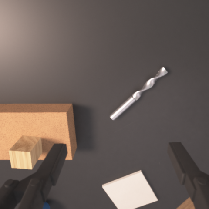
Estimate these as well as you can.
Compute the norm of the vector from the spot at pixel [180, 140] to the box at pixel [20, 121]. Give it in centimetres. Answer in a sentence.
Measured point to point, the spot at pixel [180, 140] and the box at pixel [20, 121] are 28.0 centimetres apart.

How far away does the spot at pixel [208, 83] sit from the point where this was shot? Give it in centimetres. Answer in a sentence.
The spot at pixel [208, 83] appears at a camera distance of 27.2 centimetres.

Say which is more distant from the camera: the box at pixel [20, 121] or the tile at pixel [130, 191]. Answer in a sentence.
For the box at pixel [20, 121] versus the tile at pixel [130, 191], the deeper object is the tile.

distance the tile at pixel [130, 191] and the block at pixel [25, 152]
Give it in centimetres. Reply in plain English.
Straight-line distance, the tile at pixel [130, 191] to the block at pixel [25, 152]: 23.5 centimetres.

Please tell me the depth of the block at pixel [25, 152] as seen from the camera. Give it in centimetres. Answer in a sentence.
Looking through the camera, the block at pixel [25, 152] is about 24.9 centimetres away.

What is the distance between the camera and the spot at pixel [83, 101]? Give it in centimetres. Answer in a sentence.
The photo places the spot at pixel [83, 101] at a depth of 29.7 centimetres.

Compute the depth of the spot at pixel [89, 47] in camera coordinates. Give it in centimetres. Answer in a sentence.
Relative to the camera, the spot at pixel [89, 47] sits at a depth of 26.3 centimetres.

